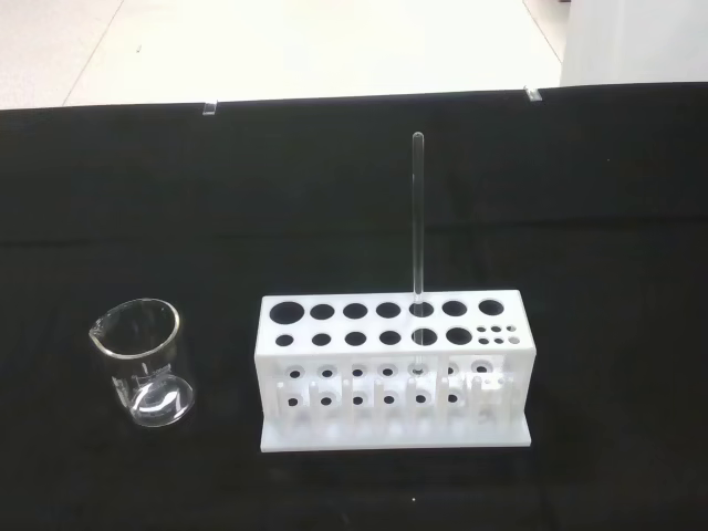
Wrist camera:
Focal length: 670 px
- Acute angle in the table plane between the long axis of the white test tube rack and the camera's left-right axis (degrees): 0 degrees
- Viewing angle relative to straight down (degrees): 49 degrees
